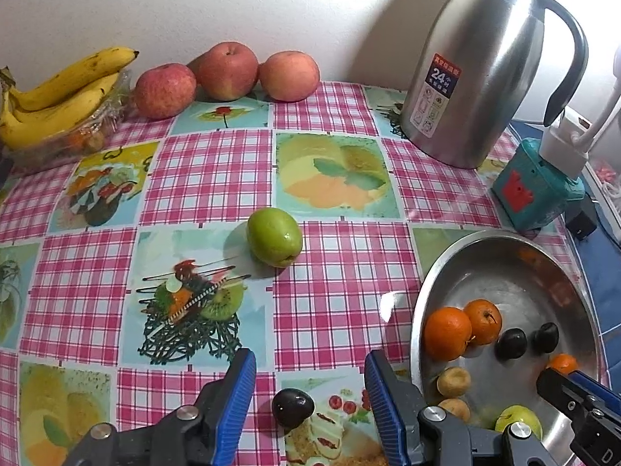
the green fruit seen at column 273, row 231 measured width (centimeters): 5
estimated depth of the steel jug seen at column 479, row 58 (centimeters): 19
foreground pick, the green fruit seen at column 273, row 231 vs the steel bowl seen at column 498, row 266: green fruit
